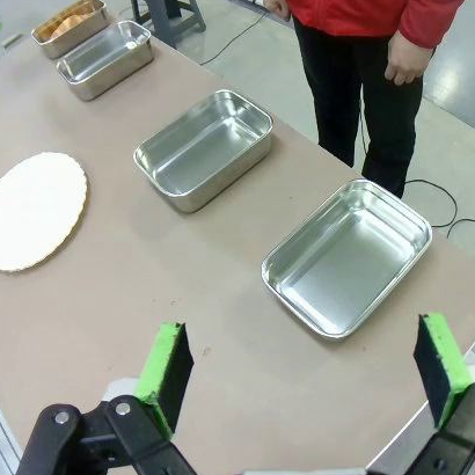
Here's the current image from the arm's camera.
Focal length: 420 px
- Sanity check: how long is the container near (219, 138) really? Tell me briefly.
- I make the container near (219, 138) about 19.2 centimetres.
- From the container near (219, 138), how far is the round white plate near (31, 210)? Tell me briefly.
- Just about 32.8 centimetres.
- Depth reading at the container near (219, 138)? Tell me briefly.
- Somewhere near 63.8 centimetres.
